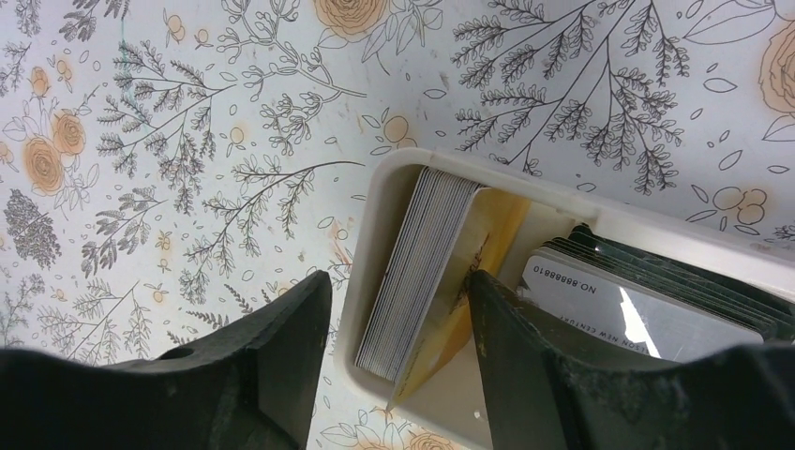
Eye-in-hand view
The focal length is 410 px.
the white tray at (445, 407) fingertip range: 5 centimetres
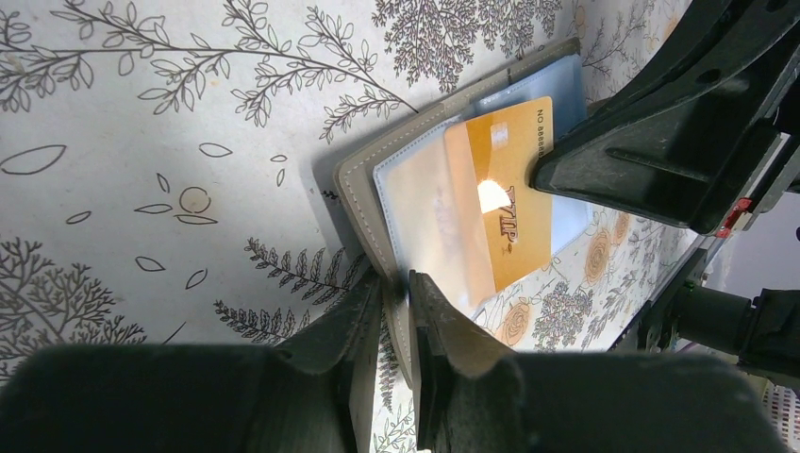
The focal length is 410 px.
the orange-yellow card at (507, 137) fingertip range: 8 centimetres
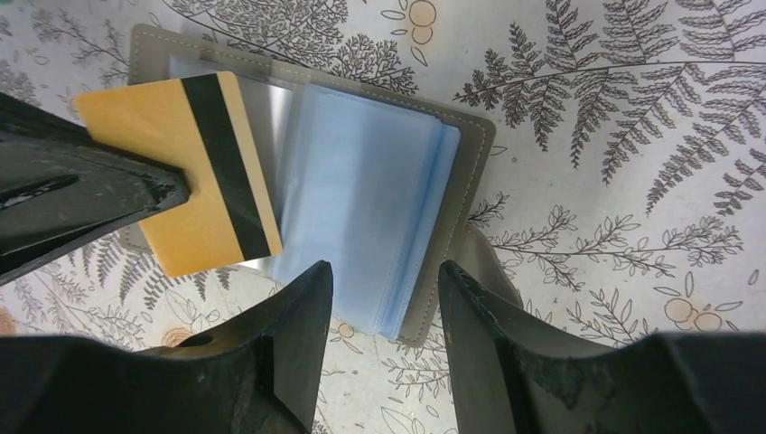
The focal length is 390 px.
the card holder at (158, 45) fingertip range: 16 centimetres
